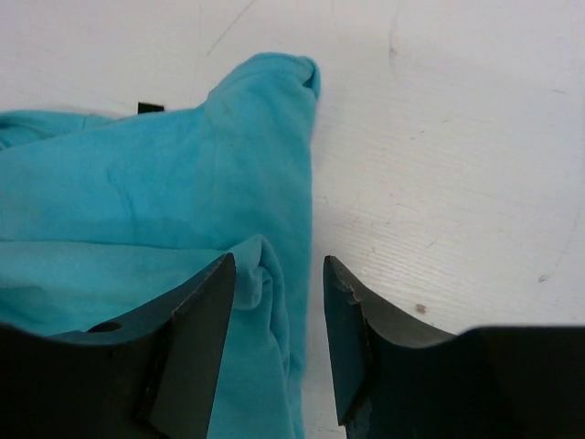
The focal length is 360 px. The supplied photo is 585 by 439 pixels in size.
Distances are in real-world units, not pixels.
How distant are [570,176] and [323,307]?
0.168 m

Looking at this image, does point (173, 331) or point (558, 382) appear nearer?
point (558, 382)

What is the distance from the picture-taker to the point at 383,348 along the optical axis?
6.1 cm

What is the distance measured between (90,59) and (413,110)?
21.8 centimetres

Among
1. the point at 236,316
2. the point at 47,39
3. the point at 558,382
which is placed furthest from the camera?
the point at 47,39

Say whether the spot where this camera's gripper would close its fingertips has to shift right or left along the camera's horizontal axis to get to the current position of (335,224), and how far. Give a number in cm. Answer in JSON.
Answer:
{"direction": "right", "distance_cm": 3.2}

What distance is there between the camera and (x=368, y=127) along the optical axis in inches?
8.79

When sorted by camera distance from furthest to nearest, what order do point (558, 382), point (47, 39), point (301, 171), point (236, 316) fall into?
point (47, 39), point (301, 171), point (236, 316), point (558, 382)

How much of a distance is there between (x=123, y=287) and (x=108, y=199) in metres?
0.058

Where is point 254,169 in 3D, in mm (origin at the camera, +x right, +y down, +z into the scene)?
(-21, -31, 199)

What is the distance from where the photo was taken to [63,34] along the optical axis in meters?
0.243

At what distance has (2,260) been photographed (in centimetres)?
19.3

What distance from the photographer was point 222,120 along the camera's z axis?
19.7 centimetres

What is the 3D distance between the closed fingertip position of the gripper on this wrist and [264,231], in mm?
54

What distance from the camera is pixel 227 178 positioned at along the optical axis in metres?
0.200

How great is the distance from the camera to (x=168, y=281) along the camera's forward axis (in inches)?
7.57

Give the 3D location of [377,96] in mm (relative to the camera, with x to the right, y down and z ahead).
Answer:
(54, -81, 224)

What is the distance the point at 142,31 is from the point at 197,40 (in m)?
0.040

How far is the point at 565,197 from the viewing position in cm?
21.1

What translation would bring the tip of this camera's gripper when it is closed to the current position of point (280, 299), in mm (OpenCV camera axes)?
(-1, 24, 47)

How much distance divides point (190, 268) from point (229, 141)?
7.3 cm

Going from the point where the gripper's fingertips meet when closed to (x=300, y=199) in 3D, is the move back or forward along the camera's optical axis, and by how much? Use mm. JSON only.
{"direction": "forward", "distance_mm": 57}

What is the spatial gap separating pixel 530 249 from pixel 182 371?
0.696ft

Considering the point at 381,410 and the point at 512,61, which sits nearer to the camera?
the point at 381,410

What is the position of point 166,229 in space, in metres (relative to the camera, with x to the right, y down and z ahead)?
(-0.075, 0.002, 0.214)

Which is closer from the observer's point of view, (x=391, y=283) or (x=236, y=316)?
(x=236, y=316)

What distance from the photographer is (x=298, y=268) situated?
20.5 cm
